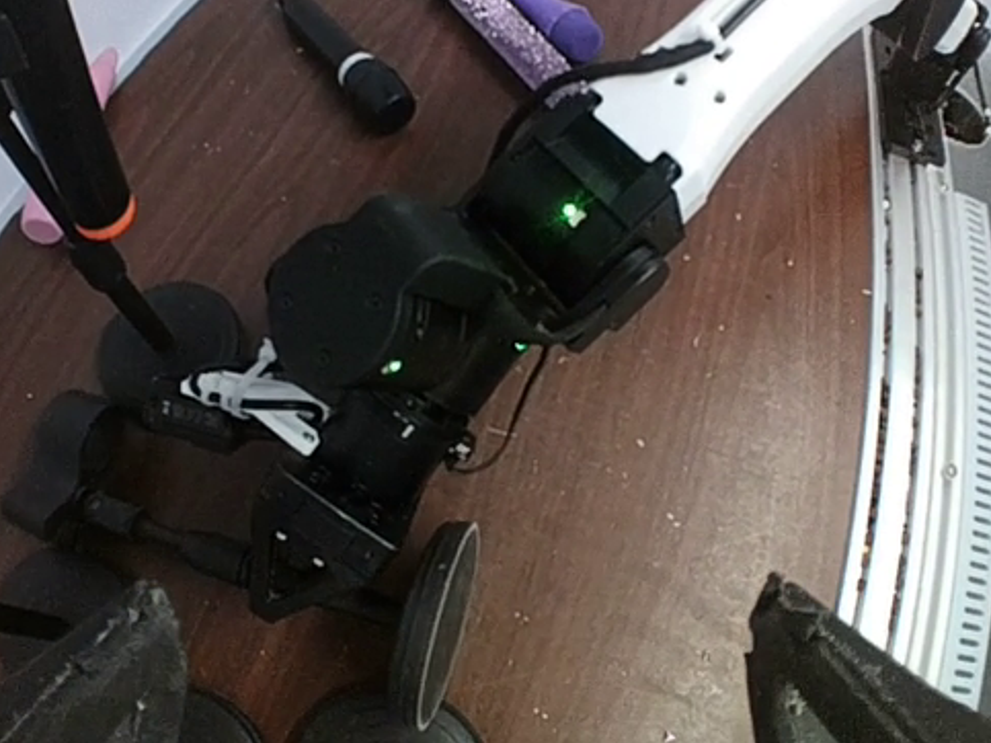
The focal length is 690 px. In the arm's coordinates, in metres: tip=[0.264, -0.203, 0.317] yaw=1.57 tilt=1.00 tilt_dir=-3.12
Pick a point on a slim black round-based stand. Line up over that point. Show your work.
Slim black round-based stand: pixel (202, 321)
Going straight down, the gripper lands at: (487, 666)
Gap right in the picture: about -0.191 m
Gap up in the picture: about 0.214 m
Picture right, in the arm's axes = (cos(yaw), sin(yaw)) = (cos(1.57), sin(1.57)) = (0.001, 1.000)
Picture up, in the arm's axes = (-sin(yaw), cos(yaw)) = (-1.000, 0.001)
Move = gap right * picture right + gap up * picture up = -0.191 * (0.001, 1.000) + 0.214 * (-1.000, 0.001) = (-0.214, -0.191) m
Goal = tip + move = (0.264, -0.203) + (-0.214, -0.191) = (0.050, -0.394) m
Distance to move = sqrt((-0.214)^2 + (-0.191)^2) = 0.287 m
Lined up before moving (within 0.02 m)? 0.287 >= 0.02, so no
